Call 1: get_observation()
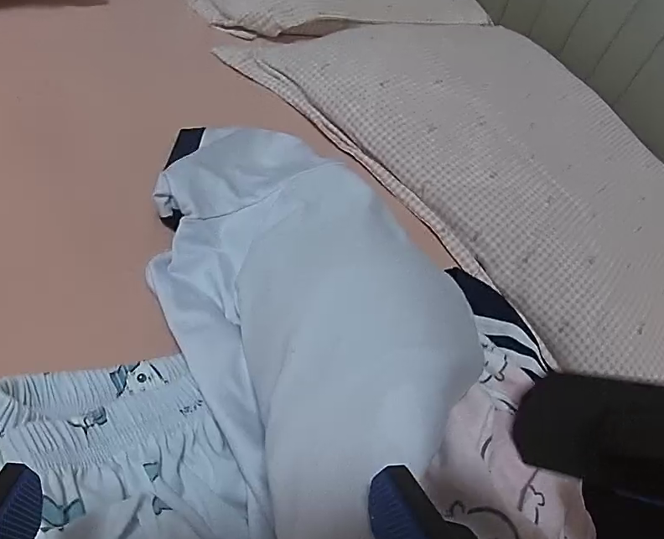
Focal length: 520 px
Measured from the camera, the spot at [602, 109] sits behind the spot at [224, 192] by 28 centimetres.
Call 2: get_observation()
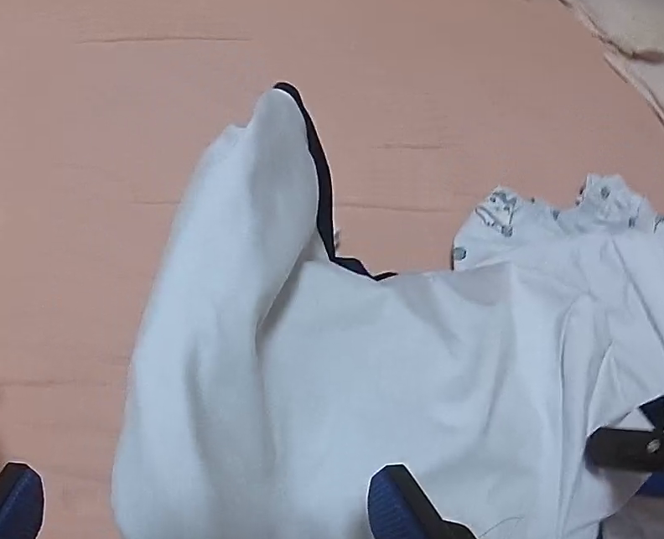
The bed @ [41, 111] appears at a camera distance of 34 centimetres.
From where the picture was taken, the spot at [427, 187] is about 37 centimetres away.
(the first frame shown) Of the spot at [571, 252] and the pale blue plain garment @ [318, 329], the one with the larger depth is the spot at [571, 252].
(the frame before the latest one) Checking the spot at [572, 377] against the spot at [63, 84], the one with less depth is the spot at [572, 377].
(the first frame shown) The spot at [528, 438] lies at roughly 10 centimetres from the camera.
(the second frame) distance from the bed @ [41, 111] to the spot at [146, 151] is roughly 10 centimetres
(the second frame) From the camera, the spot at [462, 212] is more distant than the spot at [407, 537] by 27 centimetres.
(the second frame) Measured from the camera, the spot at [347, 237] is 33 centimetres away.
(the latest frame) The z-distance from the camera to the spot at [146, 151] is 33 centimetres.
